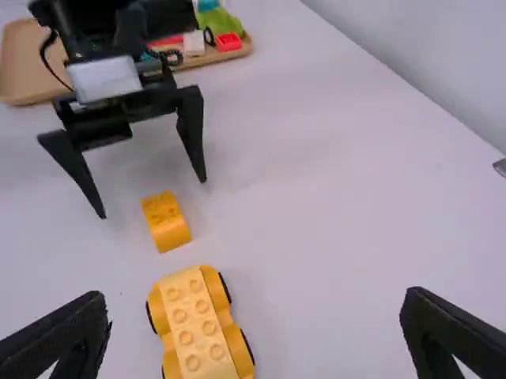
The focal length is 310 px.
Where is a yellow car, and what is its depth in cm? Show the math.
Pixel: (206, 347)
Opposite edges: (161, 338), (233, 320)
Size in the image = √((233 − 161)² + (338 − 320)²) = 74 px
Actual size ≈ 5.2 cm
Distance = focal length × actual size ÷ size in the image = 310 × 5.2 ÷ 74 = 21.8 cm
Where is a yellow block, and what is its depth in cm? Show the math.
Pixel: (169, 228)
Opposite edges: (154, 195), (176, 246)
Size in the image = √((176 − 154)² + (246 − 195)²) = 56 px
Actual size ≈ 5.4 cm
Distance = focal length × actual size ÷ size in the image = 310 × 5.4 ÷ 56 = 29.9 cm
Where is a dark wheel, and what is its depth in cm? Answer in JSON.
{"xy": [222, 279], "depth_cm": 24.5}
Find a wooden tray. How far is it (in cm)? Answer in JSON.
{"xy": [27, 83], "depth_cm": 44.4}
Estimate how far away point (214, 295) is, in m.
0.229
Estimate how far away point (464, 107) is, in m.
0.413
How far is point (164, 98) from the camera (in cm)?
26.3
